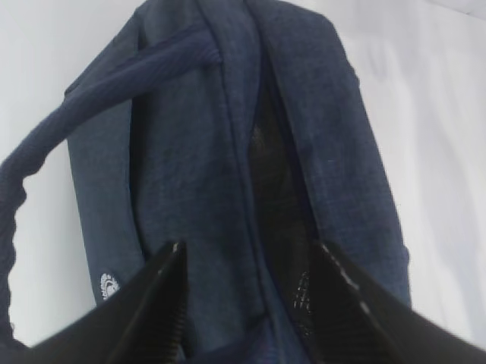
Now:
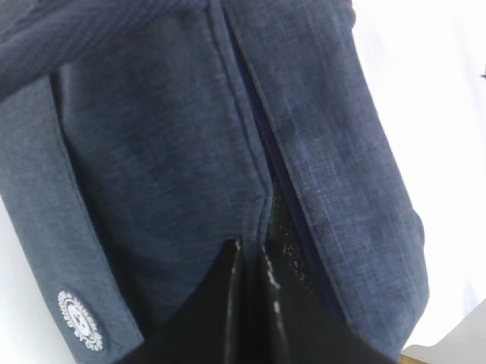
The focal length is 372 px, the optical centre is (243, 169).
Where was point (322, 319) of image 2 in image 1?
on the gripper
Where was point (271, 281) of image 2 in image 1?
on the gripper
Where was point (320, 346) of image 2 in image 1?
on the gripper
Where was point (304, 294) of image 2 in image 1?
on the gripper
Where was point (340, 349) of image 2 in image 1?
on the gripper
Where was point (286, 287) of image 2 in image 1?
on the gripper
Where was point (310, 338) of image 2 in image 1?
on the gripper
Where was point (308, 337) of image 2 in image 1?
on the gripper
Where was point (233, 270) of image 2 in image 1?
on the gripper
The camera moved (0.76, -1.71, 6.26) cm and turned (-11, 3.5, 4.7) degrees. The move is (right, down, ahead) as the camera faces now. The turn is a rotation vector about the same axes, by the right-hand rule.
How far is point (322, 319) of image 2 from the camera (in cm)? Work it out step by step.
In image 1: it moves with the camera, so can't triangulate
Depth ≈ 8.0 cm
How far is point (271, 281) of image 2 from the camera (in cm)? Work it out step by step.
In image 1: it moves with the camera, so can't triangulate
Depth ≈ 9.4 cm
